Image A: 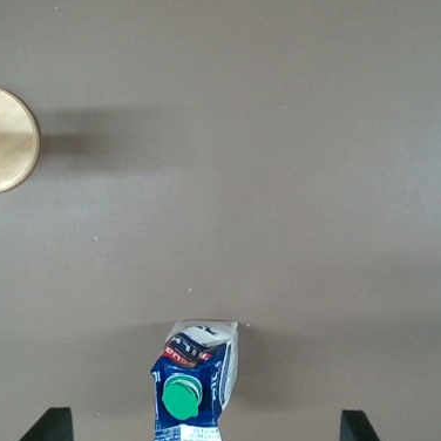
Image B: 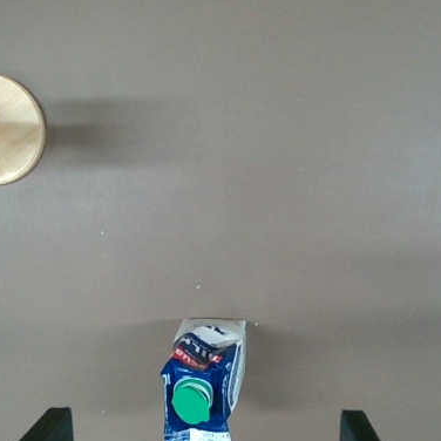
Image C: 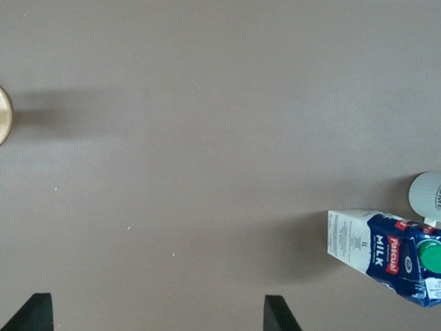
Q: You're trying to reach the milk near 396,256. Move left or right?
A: Pretty sure it's right.
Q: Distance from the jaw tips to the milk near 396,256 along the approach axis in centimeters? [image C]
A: Something like 25 cm.
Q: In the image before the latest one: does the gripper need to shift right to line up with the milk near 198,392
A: Nope.
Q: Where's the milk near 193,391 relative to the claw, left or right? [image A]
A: It's left for the milk near 193,391.
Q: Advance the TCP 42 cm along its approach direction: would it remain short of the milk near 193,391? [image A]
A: Nope.
